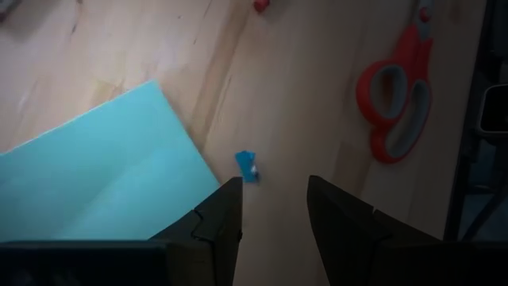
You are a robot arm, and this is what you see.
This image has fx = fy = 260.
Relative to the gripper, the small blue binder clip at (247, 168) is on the left.
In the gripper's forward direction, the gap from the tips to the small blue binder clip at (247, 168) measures 2.4 centimeters.
